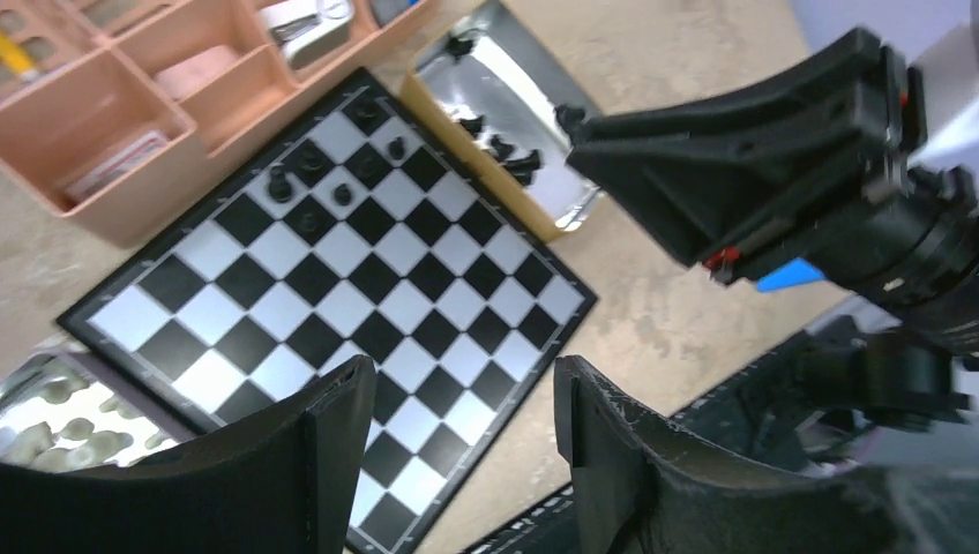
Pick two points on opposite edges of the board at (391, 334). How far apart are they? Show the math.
Real size ≈ 27.7 cm
Endpoints: (209, 195), (506, 421)
Apparent size = √((506 − 209)² + (421 − 195)²) = 373 px
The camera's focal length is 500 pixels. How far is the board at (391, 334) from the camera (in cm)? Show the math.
Depth = focal length × real size / apparent size = 500 × 27.7 / 373 = 37.1 cm
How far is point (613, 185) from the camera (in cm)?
23.9
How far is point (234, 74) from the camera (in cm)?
33.0
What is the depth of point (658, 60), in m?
0.54
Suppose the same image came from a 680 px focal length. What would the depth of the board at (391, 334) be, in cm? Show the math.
Depth = focal length × real size / apparent size = 680 × 27.7 / 373 = 50.5 cm
